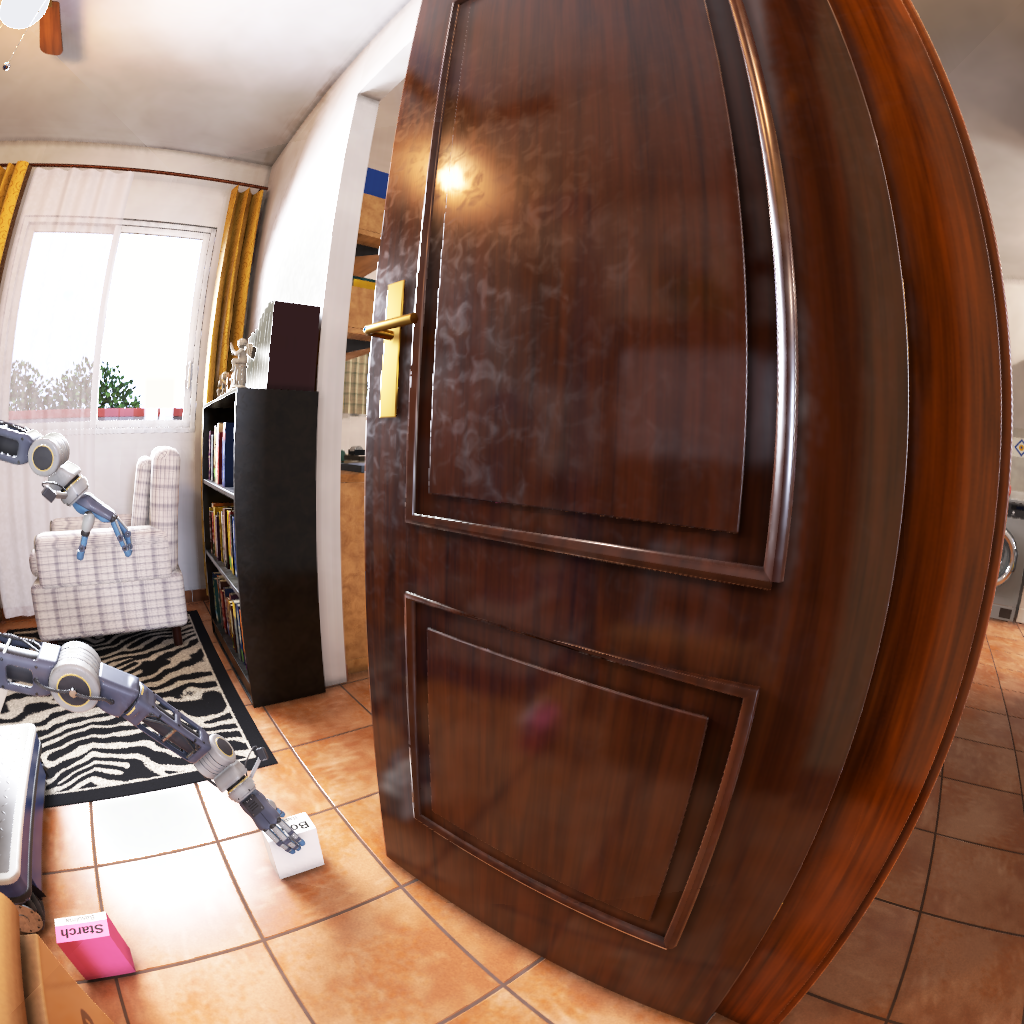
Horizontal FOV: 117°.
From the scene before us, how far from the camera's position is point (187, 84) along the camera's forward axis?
1359mm

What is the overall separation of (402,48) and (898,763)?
7.104ft

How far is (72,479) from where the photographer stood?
0.652 m

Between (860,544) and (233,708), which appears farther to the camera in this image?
(233,708)

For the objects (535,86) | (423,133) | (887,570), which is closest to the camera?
(887,570)

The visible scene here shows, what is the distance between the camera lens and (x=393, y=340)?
72.7 cm

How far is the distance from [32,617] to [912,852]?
3.680 metres

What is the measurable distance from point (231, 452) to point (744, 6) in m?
1.848

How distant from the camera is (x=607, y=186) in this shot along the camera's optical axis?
0.491 m

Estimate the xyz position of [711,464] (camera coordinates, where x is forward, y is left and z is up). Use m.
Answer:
(0.459, -0.194, 0.046)

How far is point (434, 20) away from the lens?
0.643m

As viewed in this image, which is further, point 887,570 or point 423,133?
point 423,133

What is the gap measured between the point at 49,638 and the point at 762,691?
2.370 meters

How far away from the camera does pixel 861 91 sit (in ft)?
0.974

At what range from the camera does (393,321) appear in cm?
63.7

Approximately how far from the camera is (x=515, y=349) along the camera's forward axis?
0.589m

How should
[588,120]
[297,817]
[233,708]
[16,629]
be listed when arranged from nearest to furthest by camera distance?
[588,120] < [297,817] < [233,708] < [16,629]

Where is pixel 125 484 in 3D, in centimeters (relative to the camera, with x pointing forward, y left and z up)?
(209.1, 204.4, 14.5)

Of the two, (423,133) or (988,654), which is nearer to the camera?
(423,133)

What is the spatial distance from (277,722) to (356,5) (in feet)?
8.633

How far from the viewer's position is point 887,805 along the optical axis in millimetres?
372

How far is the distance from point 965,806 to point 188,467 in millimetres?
3594

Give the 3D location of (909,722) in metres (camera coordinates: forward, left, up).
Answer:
(0.368, -0.410, -0.217)
